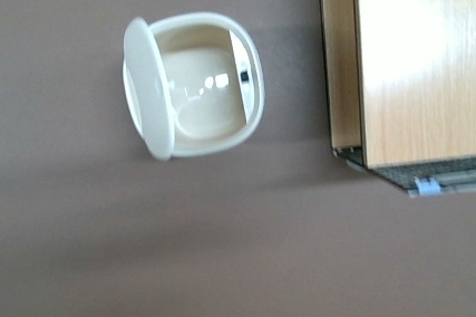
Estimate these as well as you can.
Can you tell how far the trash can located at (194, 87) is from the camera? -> roughly 53.5 centimetres
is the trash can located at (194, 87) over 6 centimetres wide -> yes
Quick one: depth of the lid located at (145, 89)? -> roughly 39.5 centimetres
